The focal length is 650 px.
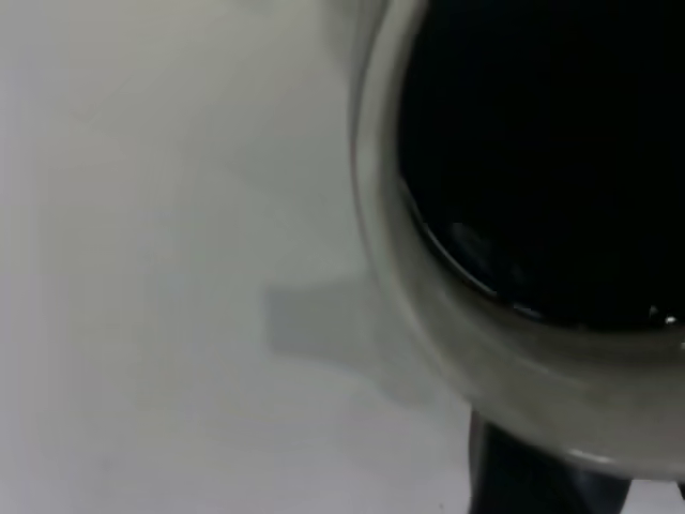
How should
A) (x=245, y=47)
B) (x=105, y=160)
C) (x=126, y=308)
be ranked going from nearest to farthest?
(x=245, y=47)
(x=105, y=160)
(x=126, y=308)

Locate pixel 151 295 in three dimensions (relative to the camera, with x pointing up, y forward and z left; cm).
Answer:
(-1.0, 21.8, 6.6)

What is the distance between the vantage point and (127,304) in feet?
0.725

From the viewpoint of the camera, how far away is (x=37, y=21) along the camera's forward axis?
18.8cm

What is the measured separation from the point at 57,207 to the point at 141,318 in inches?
1.76

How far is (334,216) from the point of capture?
196 mm

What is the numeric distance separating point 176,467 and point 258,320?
73 millimetres

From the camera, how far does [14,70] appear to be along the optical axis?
0.195 m

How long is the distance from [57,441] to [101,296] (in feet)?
0.224

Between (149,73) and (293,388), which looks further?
(293,388)

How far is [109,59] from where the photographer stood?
18.8cm

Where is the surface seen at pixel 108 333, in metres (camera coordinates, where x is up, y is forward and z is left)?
(-0.024, 0.227, 0.083)

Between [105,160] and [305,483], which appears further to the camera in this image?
[305,483]

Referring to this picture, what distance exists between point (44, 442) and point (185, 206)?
0.386ft

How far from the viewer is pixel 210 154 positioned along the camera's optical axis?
0.637 ft

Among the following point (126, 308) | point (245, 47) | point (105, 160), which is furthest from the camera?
point (126, 308)

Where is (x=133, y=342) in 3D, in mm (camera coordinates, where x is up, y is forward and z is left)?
(-27, 227, 74)

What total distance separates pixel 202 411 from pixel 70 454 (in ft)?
0.198

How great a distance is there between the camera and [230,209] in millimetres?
200

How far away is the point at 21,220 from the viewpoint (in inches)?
8.44

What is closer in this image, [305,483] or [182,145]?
[182,145]

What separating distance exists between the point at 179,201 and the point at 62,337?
0.235ft

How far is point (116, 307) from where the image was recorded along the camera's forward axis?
22.2 cm
